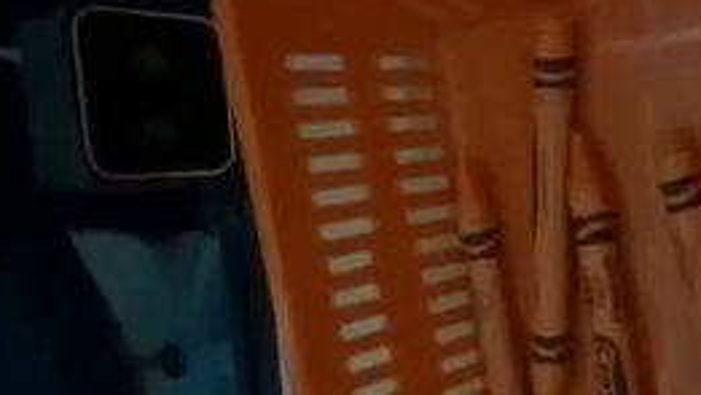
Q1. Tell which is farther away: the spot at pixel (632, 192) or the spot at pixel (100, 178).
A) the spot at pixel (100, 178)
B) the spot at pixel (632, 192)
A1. A

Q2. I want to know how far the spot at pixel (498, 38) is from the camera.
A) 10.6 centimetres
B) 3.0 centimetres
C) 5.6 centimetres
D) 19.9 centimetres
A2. D

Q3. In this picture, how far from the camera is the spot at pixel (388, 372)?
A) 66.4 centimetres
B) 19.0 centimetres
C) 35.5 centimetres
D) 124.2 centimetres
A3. B

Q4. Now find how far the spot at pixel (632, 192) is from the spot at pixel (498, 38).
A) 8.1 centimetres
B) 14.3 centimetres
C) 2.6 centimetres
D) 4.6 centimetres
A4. D

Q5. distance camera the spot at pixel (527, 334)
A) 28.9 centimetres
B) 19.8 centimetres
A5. B

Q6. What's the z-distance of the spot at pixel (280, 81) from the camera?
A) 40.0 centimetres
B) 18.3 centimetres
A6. B

